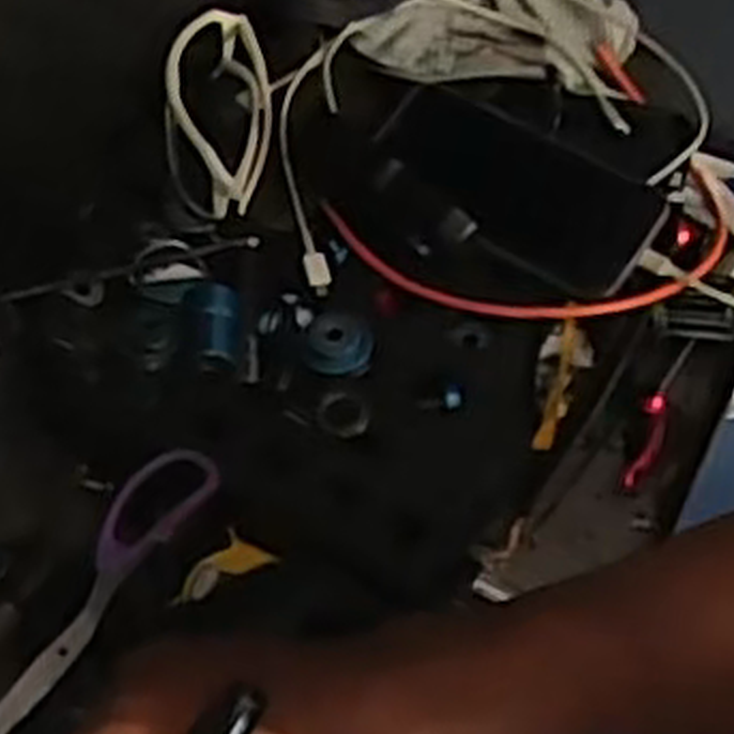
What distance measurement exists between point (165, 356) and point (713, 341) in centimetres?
30.2

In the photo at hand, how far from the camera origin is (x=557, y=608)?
1.471ft

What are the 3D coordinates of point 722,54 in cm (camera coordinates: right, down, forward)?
(21.1, -18.8, 79.1)

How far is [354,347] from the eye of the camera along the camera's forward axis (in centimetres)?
63.8

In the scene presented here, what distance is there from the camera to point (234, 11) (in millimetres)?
729

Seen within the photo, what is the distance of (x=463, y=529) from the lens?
1.958 feet

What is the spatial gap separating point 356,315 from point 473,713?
26.6cm

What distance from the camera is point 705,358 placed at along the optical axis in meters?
0.73

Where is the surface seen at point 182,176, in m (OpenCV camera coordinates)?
(-0.099, -0.102, 0.683)

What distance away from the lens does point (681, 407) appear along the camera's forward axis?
72.6cm

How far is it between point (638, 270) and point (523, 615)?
26.6 cm

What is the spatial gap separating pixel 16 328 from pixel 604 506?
0.32 meters

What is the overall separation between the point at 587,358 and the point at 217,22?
0.28 meters

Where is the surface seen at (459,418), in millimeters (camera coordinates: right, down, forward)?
(43, 24, 638)

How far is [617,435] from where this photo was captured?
71.6 cm

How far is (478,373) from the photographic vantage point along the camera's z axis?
2.150 feet

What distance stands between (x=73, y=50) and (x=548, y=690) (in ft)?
1.30

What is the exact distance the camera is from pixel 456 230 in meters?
0.65
